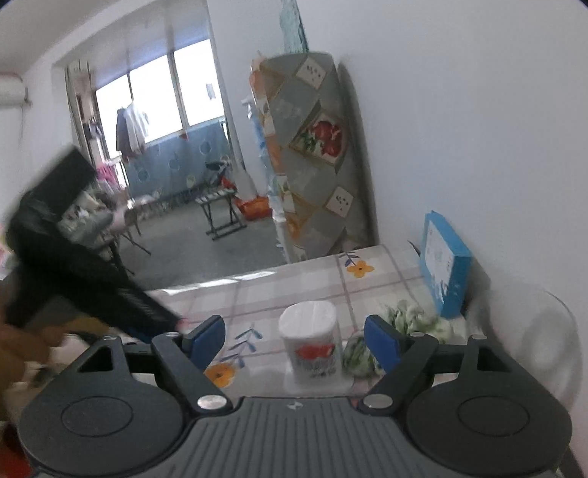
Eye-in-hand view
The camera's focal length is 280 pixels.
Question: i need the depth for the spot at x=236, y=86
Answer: About 2.143 m from the camera.

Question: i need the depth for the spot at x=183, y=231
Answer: About 2.472 m from the camera.

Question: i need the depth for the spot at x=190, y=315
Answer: About 0.358 m from the camera.

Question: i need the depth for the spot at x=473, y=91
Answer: About 0.176 m from the camera.

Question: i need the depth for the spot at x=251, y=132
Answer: About 2.303 m from the camera.

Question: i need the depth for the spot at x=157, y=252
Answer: About 2.119 m from the camera.

